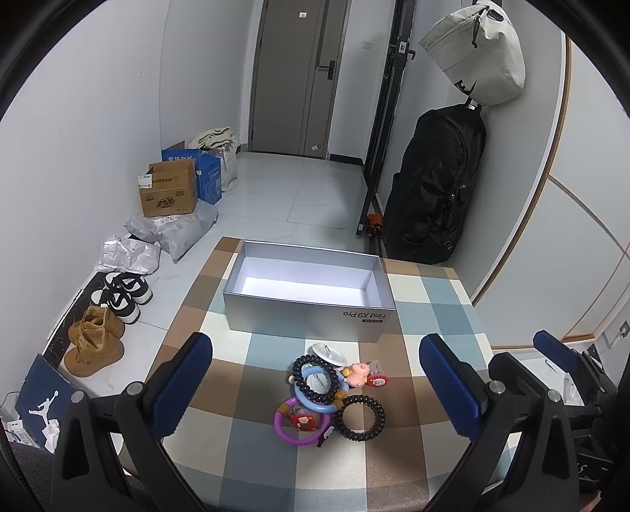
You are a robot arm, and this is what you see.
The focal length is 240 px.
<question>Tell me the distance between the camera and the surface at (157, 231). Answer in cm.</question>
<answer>90.7 cm</answer>
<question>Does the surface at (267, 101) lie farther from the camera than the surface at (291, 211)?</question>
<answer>yes</answer>
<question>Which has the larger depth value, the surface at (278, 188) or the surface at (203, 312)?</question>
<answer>the surface at (278, 188)</answer>
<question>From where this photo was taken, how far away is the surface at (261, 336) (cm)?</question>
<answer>27.1 cm</answer>
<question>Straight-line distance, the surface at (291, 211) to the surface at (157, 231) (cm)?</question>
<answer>76.5 cm</answer>
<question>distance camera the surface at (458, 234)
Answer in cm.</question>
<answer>53.0 cm</answer>
